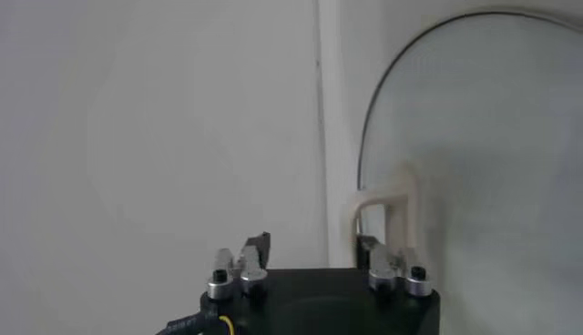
Could you check which is nearer to the camera, the spot at (48, 76) or the spot at (371, 99)?
Answer: spot at (371, 99)
Report the depth value at the spot at (434, 41). Answer in mm. Roughly is fine. Digits only.
Answer: 194
Give me the difference in range between the spot at (248, 131) and the spot at (452, 244), the first being farther. Answer in mm. Roughly is fine. Digits only.
Answer: 273
the depth at the spot at (16, 145)? Answer in mm. Roughly is fine. Digits only.
Answer: 415
please estimate depth for the spot at (214, 86)
Answer in mm. Roughly is fine. Digits only.
Answer: 450
Estimate the real-world distance between the spot at (371, 99) and the spot at (248, 131). Answer in mm. Roughly is fine. Digits only.
Answer: 227
